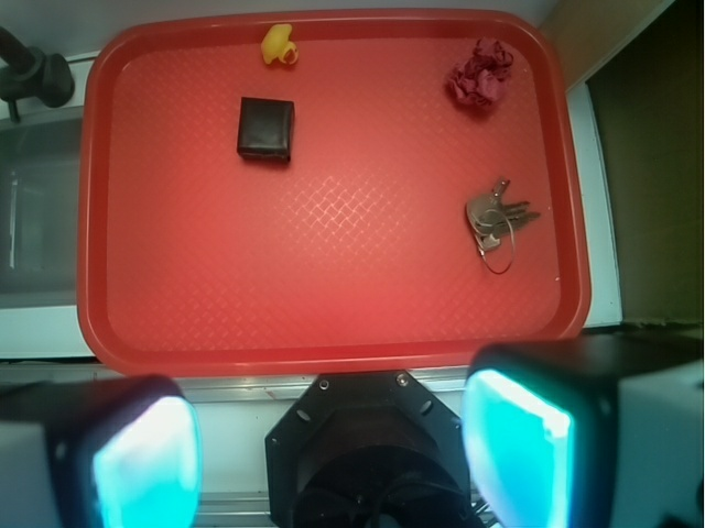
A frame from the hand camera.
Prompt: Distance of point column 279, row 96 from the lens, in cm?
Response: 30.9 cm

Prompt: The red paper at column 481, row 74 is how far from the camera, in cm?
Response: 27.5 cm

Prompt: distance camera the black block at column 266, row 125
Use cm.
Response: 28.4 cm

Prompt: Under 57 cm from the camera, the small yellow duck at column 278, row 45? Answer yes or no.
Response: Yes

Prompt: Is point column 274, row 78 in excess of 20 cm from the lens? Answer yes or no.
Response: Yes

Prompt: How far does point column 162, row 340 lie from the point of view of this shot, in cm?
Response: 28.9 cm

